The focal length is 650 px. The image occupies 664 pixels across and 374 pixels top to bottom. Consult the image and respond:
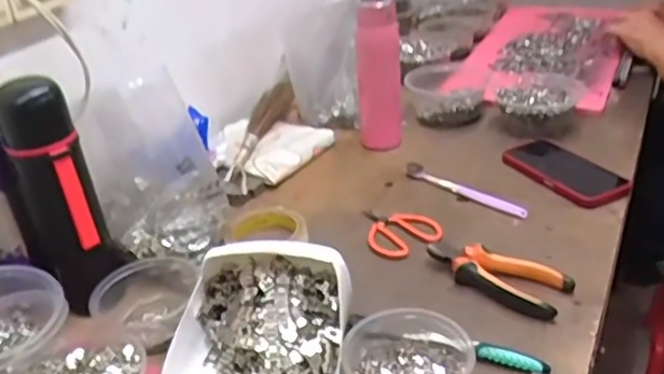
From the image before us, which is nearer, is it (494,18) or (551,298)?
(551,298)

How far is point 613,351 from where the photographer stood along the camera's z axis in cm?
155.5

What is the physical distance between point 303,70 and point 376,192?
287mm

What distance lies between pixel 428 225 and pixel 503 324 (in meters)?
0.178

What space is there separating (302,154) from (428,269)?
1.005ft

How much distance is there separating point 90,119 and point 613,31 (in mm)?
973

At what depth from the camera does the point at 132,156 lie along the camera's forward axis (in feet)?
2.324

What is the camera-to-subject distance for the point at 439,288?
2.254ft

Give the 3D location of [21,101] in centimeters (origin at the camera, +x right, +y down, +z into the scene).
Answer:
(-28.2, -7.7, 58.7)

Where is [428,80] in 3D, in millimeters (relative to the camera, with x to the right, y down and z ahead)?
(168, -186, 1125)

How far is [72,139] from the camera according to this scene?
61.4 cm

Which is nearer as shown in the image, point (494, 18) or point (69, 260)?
point (69, 260)

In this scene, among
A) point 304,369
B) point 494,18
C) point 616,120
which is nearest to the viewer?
point 304,369

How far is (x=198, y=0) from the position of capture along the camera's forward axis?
98.9 cm

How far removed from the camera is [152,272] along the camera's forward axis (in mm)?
712

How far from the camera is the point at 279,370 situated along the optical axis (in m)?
0.553

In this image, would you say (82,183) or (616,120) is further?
(616,120)

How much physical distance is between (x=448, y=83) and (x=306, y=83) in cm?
25.2

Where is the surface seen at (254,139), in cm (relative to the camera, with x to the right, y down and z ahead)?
(-11.3, -7.0, 94.9)

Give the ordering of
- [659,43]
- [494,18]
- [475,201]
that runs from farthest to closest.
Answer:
[494,18] → [659,43] → [475,201]

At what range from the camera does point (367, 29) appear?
2.969ft

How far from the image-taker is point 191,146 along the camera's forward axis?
0.721 m

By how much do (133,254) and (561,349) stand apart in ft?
1.472
